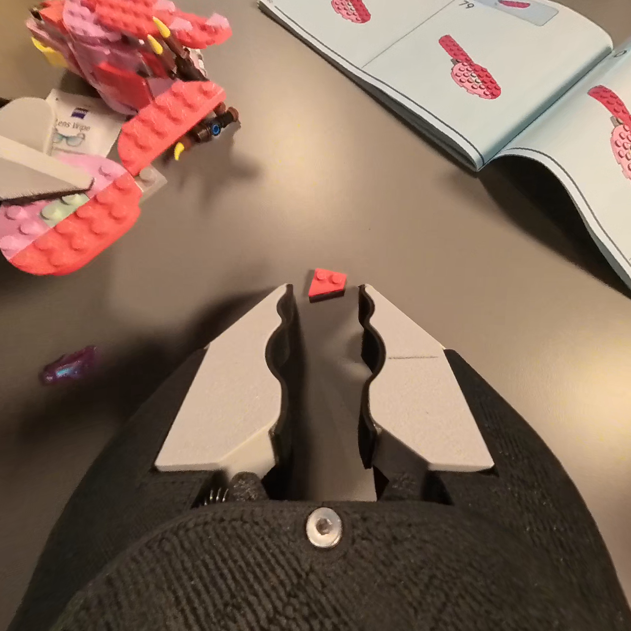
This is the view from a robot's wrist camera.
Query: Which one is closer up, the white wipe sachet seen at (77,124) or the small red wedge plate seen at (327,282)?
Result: The small red wedge plate
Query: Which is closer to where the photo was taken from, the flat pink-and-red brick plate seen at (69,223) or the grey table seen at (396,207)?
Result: The flat pink-and-red brick plate
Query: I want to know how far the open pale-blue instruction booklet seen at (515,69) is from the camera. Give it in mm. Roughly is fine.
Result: 175 millimeters
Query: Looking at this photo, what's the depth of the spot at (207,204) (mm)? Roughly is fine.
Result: 175 millimeters
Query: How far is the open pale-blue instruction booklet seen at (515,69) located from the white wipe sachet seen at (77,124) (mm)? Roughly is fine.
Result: 266 millimeters
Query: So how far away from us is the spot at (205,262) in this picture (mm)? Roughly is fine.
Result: 166 millimeters
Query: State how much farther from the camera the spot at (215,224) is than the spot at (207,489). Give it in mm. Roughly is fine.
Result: 111 millimeters
